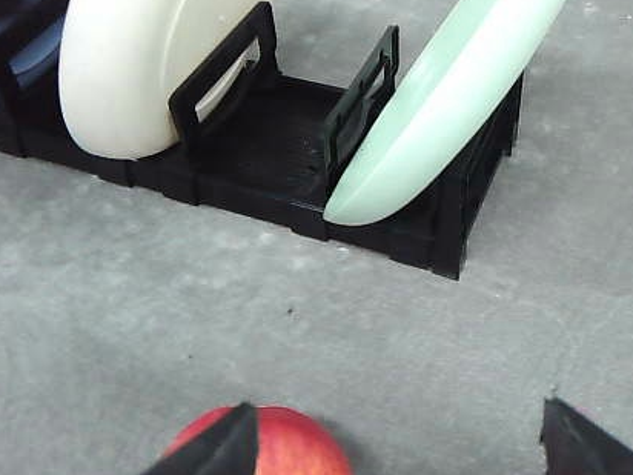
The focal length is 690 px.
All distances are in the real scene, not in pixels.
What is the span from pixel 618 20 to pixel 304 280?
0.325 m

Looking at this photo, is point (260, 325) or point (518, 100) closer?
point (260, 325)

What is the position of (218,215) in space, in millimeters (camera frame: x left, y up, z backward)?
(58, 13, -432)

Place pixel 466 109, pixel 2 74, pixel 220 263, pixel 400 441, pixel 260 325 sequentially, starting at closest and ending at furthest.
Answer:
pixel 466 109
pixel 400 441
pixel 260 325
pixel 220 263
pixel 2 74

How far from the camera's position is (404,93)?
0.434 m

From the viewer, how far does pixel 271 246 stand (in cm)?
41.0

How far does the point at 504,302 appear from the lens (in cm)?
36.2

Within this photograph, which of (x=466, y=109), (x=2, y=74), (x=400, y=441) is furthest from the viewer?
(x=2, y=74)

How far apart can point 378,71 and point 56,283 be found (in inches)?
8.61

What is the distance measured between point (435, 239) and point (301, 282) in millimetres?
80

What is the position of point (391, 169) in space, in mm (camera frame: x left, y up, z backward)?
(-30, 28, -283)

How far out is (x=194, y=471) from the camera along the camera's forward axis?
98mm

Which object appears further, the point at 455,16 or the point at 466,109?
the point at 455,16

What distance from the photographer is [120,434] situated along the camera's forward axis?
0.344 meters

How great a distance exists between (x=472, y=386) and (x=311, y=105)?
23.2 centimetres

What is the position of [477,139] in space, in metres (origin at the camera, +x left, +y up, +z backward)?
(-0.077, 0.047, -0.327)

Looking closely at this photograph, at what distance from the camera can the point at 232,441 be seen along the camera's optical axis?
10.9 centimetres

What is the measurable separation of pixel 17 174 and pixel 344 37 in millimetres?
249

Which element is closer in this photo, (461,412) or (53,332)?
(461,412)

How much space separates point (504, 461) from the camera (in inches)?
12.07

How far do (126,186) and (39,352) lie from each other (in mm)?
121

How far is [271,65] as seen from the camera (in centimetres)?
47.1

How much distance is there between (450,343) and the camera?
35.1cm
